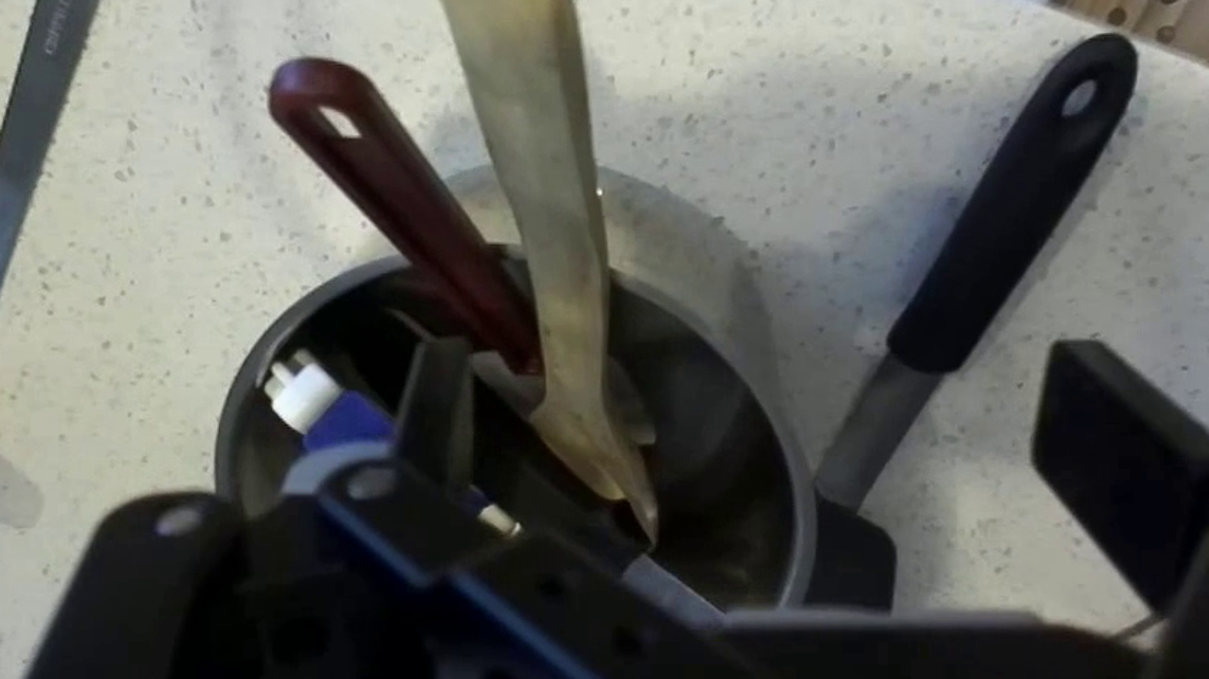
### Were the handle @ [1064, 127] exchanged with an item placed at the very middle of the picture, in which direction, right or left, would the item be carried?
right

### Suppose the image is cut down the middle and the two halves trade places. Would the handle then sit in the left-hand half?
yes

